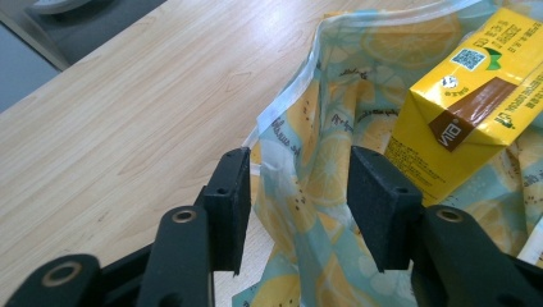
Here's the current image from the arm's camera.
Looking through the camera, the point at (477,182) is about 17.3 centimetres away.
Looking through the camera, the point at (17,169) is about 27.7 centimetres away.
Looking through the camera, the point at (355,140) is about 22.1 centimetres away.
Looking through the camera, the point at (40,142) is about 28.8 centimetres away.
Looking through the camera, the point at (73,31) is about 143.5 centimetres away.
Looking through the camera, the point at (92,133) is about 28.1 centimetres away.
